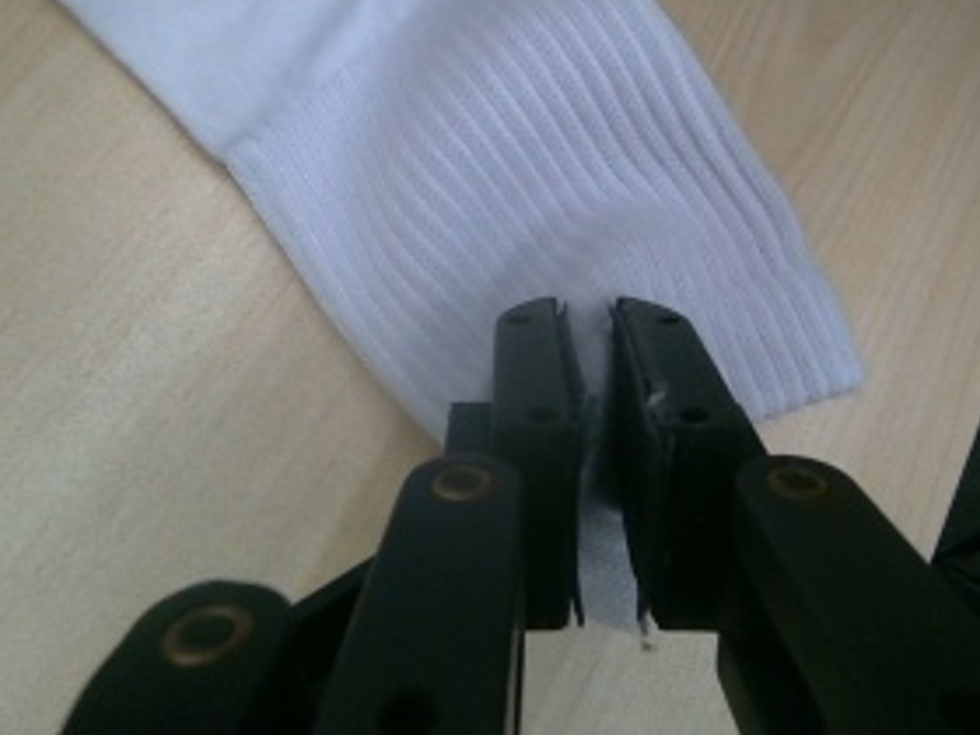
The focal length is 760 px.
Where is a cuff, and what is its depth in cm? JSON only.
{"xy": [544, 141], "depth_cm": 13.6}
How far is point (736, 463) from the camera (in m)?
0.077
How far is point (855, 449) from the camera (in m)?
0.155
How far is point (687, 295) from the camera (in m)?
0.138
